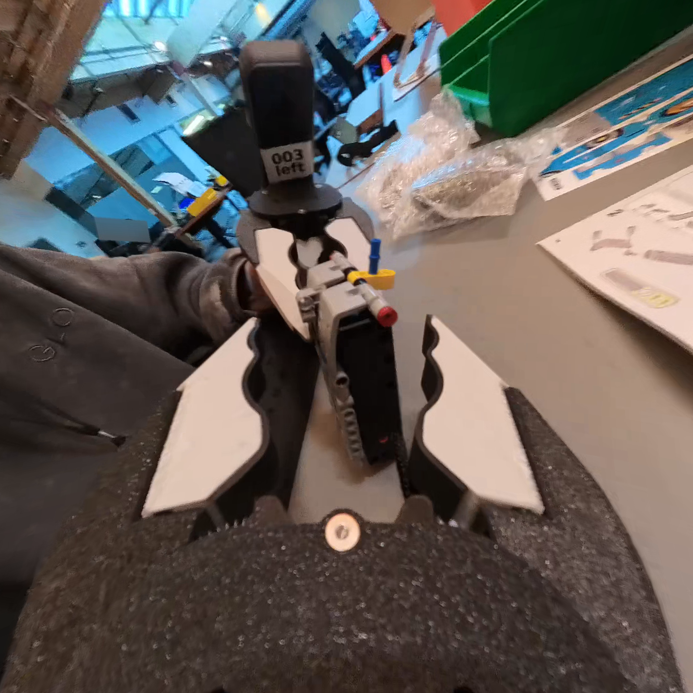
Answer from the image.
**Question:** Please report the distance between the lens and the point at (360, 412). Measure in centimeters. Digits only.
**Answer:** 15.2

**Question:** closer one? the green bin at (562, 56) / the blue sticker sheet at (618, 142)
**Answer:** blue sticker sheet

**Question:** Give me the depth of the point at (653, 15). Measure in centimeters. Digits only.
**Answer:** 28.3

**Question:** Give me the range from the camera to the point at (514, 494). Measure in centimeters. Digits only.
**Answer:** 6.1

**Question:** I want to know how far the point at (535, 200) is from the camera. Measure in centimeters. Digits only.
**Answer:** 26.5

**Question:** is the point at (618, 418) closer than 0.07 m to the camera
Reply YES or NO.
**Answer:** NO

